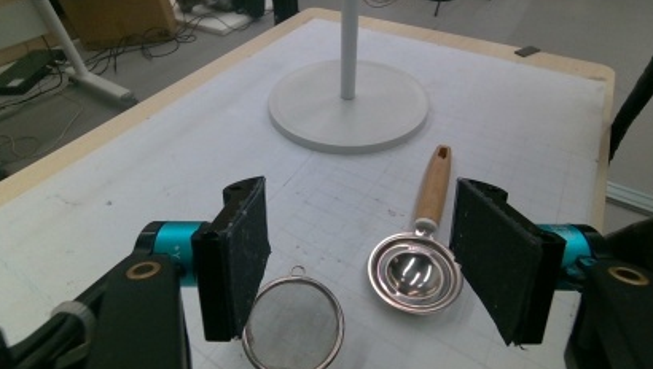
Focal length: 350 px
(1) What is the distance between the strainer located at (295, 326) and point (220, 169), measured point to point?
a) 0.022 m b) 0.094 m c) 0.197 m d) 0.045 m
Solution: c
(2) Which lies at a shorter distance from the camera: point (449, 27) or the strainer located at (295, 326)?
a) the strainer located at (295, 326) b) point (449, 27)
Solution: a
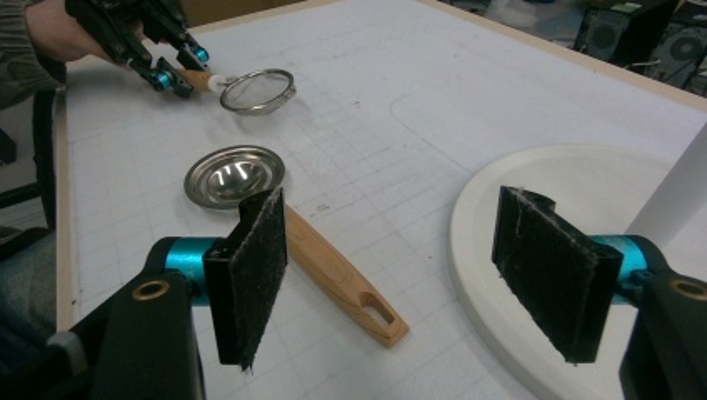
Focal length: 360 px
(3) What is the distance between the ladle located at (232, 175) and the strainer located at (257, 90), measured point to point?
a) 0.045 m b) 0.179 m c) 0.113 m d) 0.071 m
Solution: c
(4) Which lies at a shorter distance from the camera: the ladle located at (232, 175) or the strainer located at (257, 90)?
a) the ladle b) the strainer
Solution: a
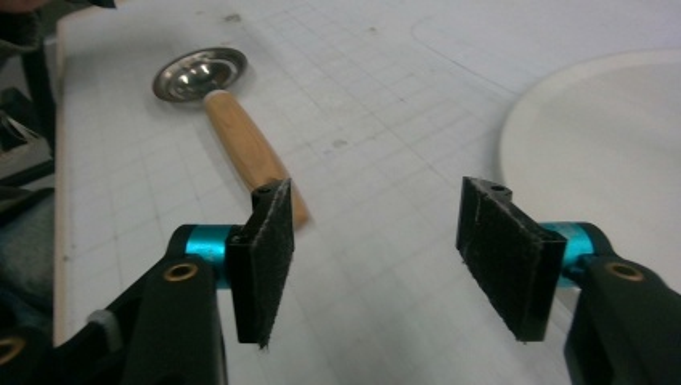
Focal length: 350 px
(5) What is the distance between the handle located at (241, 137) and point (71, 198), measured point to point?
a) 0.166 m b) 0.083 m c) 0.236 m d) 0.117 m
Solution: d
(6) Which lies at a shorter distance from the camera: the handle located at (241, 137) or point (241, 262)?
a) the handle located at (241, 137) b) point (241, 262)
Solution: b
